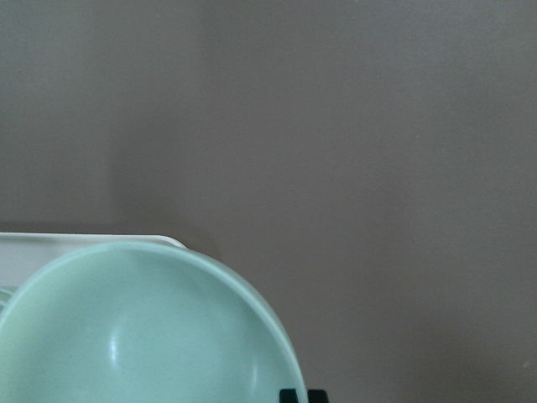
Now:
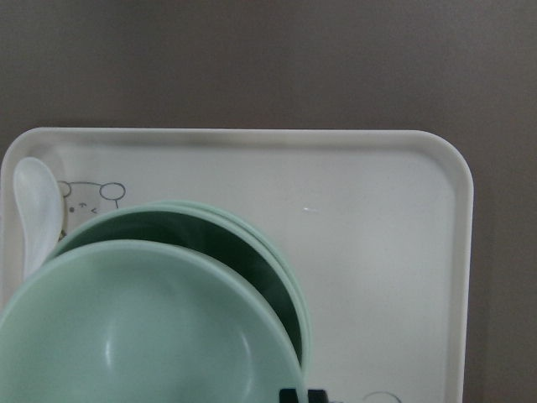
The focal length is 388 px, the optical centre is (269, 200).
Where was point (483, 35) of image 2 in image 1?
[209, 163]
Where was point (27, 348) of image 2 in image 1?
out of view
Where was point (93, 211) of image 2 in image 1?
out of view
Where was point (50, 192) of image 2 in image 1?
out of view
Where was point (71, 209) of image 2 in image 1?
out of view
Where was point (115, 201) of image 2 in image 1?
out of view
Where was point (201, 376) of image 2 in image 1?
out of view
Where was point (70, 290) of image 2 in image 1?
out of view
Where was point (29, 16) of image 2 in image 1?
out of view
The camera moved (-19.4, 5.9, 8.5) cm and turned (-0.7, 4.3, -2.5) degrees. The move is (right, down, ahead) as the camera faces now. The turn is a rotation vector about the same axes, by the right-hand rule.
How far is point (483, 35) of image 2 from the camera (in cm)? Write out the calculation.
Same point in image 1: (209, 163)
Lens distortion: small
Without the rotation = (209, 163) rotated by (0.7, -4.3, 2.5) degrees = (181, 154)
Shift in x = 181 - 483 = -302 px
Pixels from centre = 181 - 269 = -88 px
Depth = (focal length * move right - pixels from centre * move ahead) / shift = (388 * (-19.4) - (-88) * 8.5) / (-302) = (-7527.2 - (-748)) / (-302) = -6779.2 / (-302) = 22.4 cm
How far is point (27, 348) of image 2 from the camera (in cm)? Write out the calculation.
Same point in image 1: out of view, so can't triangulate
Depth by eye: about 18.0 cm
